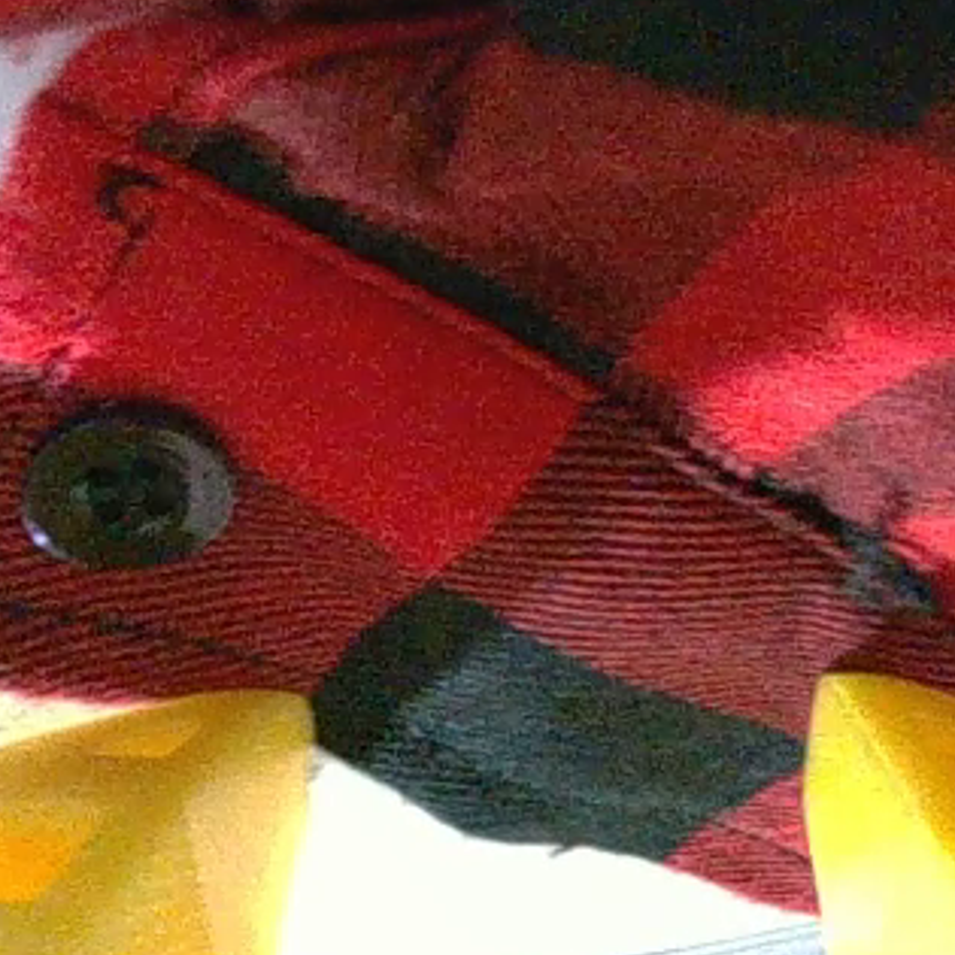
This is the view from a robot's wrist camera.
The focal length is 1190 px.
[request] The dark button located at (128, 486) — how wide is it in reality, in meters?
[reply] About 0.012 m.
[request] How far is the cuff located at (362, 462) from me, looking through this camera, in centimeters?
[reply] About 7.3 cm.
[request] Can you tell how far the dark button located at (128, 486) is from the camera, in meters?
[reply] About 0.070 m.
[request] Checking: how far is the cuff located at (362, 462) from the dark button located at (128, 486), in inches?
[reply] About 0.5 in.
